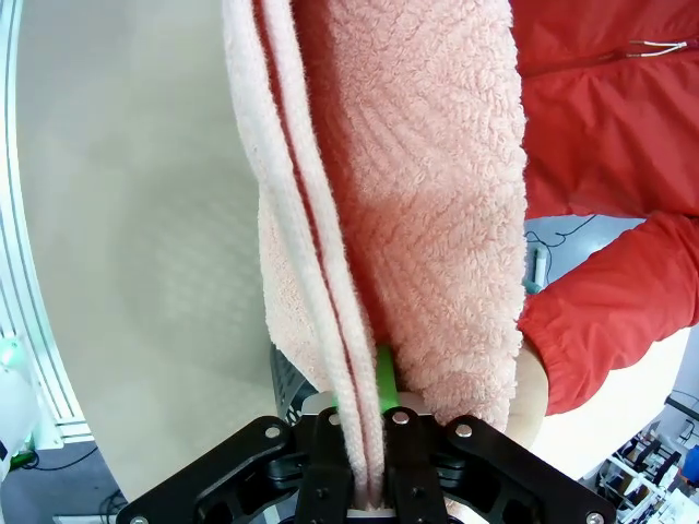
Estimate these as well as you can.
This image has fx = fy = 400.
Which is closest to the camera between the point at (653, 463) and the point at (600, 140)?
The point at (600, 140)
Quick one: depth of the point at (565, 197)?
45.5 centimeters
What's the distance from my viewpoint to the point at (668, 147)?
28.8 centimeters
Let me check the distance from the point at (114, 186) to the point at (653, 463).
432.6 centimeters
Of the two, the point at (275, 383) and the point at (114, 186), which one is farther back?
The point at (275, 383)
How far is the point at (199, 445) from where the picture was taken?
53.5 centimeters
